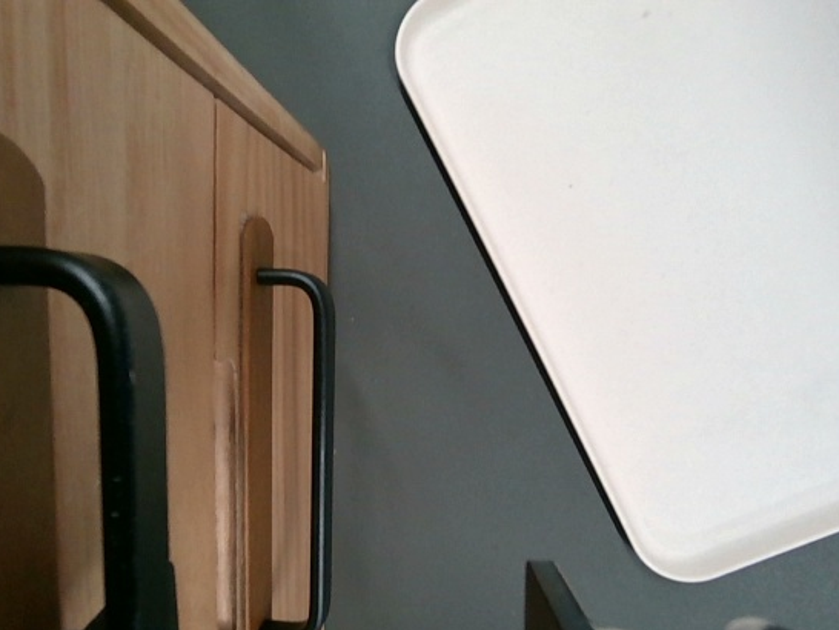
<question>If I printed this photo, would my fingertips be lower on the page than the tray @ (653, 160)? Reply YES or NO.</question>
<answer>YES</answer>
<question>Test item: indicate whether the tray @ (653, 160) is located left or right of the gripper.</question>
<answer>right</answer>
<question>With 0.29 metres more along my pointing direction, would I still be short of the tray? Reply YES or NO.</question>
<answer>NO</answer>
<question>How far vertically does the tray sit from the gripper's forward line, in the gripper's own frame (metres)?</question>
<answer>0.148 up</answer>
